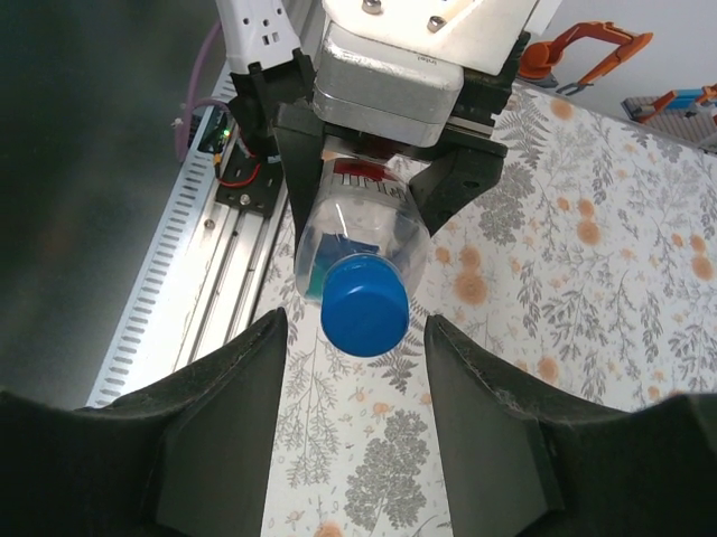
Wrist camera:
The sideways correction needed to align the end effector with the blue cap near x=364, y=304 is 0.003 metres right.
From the look of it, the blue cap near x=364, y=304 is 0.144 metres from the camera.
